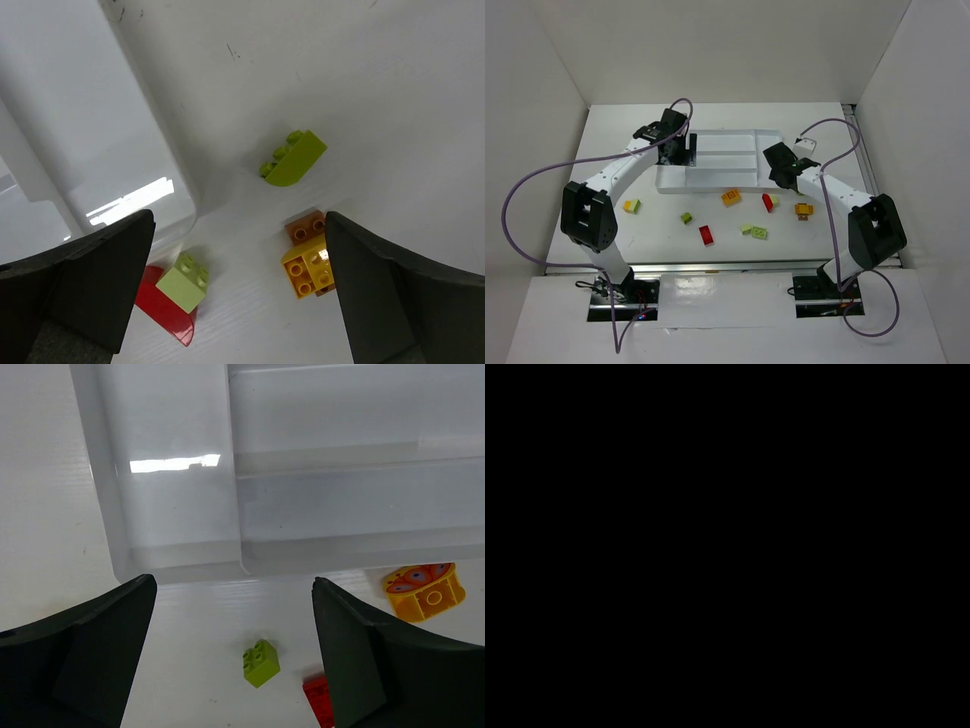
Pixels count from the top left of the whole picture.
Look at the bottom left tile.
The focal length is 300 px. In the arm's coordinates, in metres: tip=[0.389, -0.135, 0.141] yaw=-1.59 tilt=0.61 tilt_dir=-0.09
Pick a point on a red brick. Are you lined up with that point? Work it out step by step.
Red brick: pixel (319, 699)
Where the gripper would land if it went straight down: (230, 529)
Error right in the image ≈ 0.095 m
Error up in the image ≈ -0.183 m
Image right, in the arm's axes = (cos(yaw), sin(yaw)) = (cos(-1.59), sin(-1.59)) = (-0.019, -1.000)
Image up, in the arm's axes = (-sin(yaw), cos(yaw)) = (1.000, -0.019)
Move = error right × image right + error up × image up = 0.095 × (-0.019, -1.000) + (-0.183) × (1.000, -0.019) = (-0.185, -0.092) m
Target = tip + move = (0.389, -0.135) + (-0.185, -0.092) = (0.204, -0.227) m
Length of the move = √((-0.185)² + (-0.092)²) = 0.207 m
Lined up (within 0.02 m)? 0.207 ≥ 0.02, so no
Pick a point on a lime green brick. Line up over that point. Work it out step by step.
Lime green brick: pixel (261, 662)
Where the gripper would land if it went straight down: (230, 529)
Error right in the image ≈ 0.029 m
Error up in the image ≈ -0.125 m
Image right, in the arm's axes = (cos(yaw), sin(yaw)) = (cos(-1.59), sin(-1.59)) = (-0.019, -1.000)
Image up, in the arm's axes = (-sin(yaw), cos(yaw)) = (1.000, -0.019)
Move = error right × image right + error up × image up = 0.029 × (-0.019, -1.000) + (-0.125) × (1.000, -0.019) = (-0.126, -0.027) m
Target = tip + move = (0.389, -0.135) + (-0.126, -0.027) = (0.263, -0.162) m
Length of the move = √((-0.126)² + (-0.027)²) = 0.129 m
Already lined up (within 0.02 m)? 0.129 ≥ 0.02, so no
